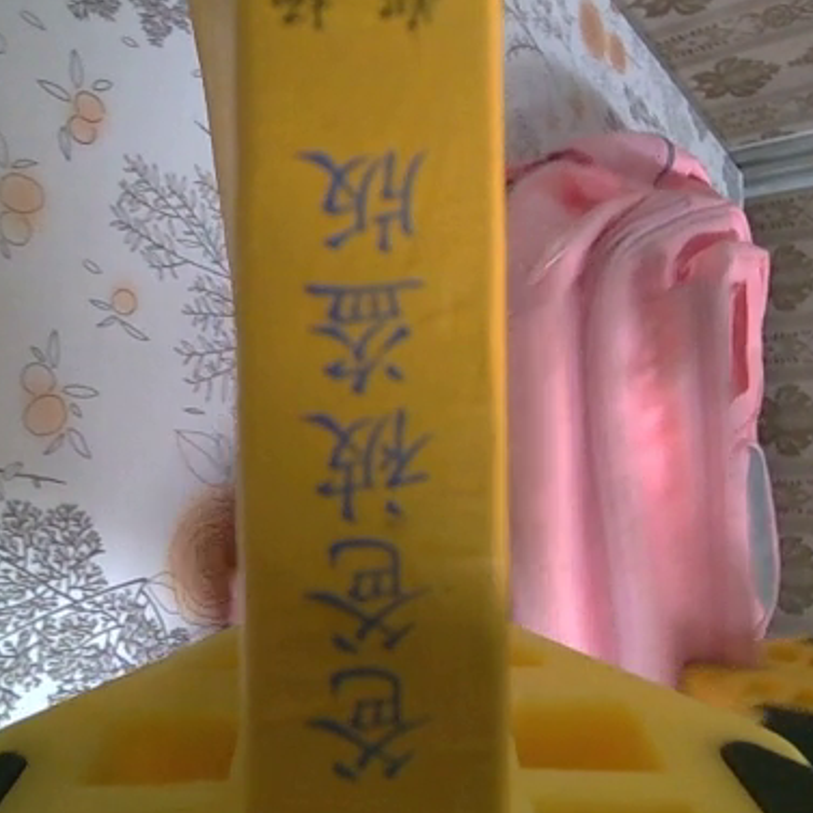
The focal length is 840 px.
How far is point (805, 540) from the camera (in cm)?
74.2
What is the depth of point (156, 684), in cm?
7.4
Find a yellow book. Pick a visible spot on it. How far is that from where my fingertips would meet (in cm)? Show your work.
Where the fingertips would meet: at (372, 653), depth ≈ 9.4 cm
Yellow book: at (371, 16), depth ≈ 5.2 cm
Ahead = object depth - fingertip depth = 5.2 - 9.4 = -4.2 cm
Right of the fingertips ≈ -0.1 cm
Down from the fingertips ≈ -5.5 cm
Total distance = sqrt(ahead^2 + right^2 + down^2) = sqrt((-4.2)^2 + (-0.1)^2 + (-5.5)^2) = 6.9 cm
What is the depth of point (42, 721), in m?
0.068
